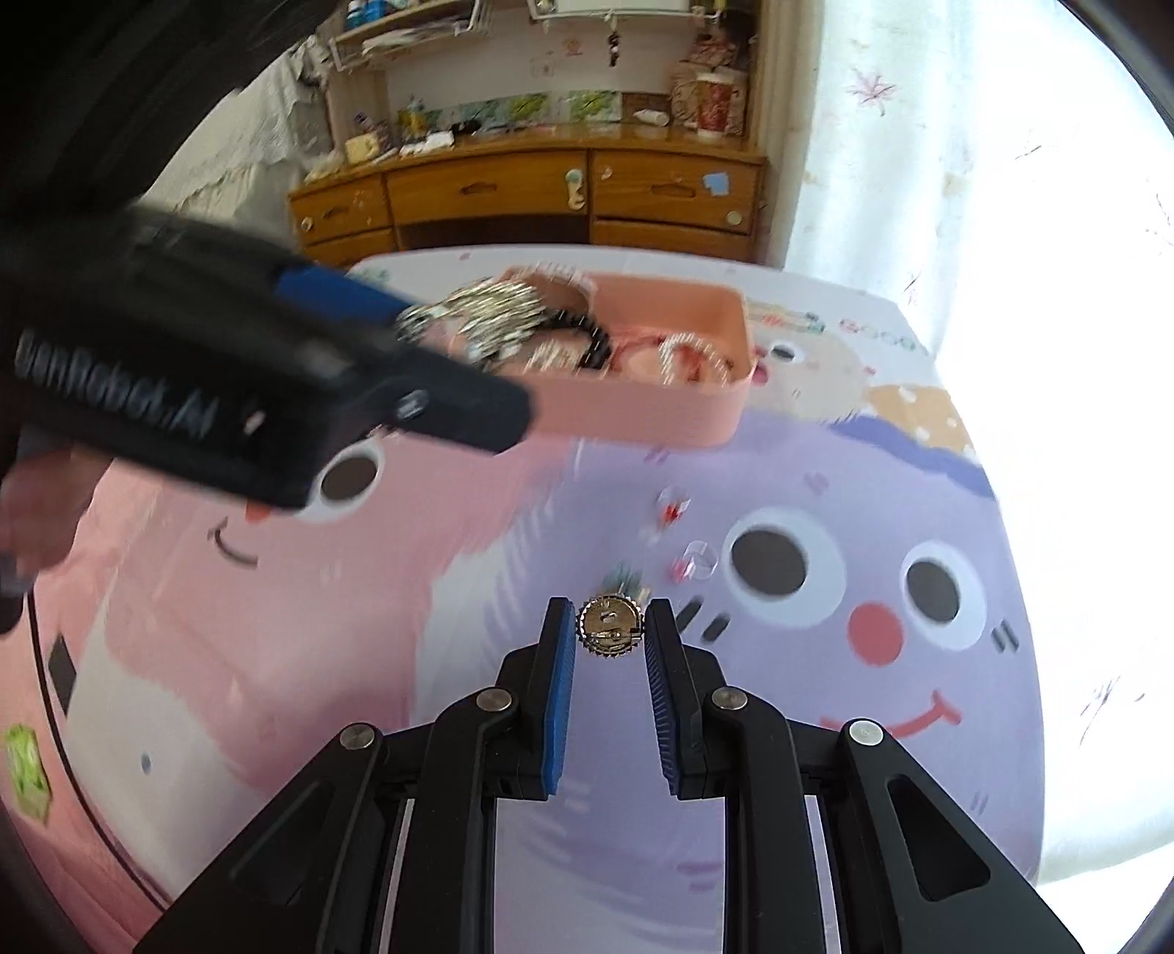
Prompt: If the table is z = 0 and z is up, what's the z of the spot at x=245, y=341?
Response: It's 0.172 metres up.

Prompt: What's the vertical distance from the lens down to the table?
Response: It's 0.190 metres up.

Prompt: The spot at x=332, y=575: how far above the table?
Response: It's 0.000 metres up.

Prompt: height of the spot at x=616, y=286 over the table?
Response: Its height is 0.038 metres.

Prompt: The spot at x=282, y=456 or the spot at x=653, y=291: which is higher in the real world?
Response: It's the spot at x=282, y=456.

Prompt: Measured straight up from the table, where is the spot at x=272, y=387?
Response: Its height is 0.167 metres.

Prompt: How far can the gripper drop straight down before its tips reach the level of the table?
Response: The tips are 0.064 metres up.

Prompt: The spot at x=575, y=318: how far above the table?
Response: Its height is 0.019 metres.

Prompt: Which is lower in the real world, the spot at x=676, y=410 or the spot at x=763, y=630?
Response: It's the spot at x=763, y=630.

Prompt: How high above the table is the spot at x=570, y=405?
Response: It's 0.026 metres up.

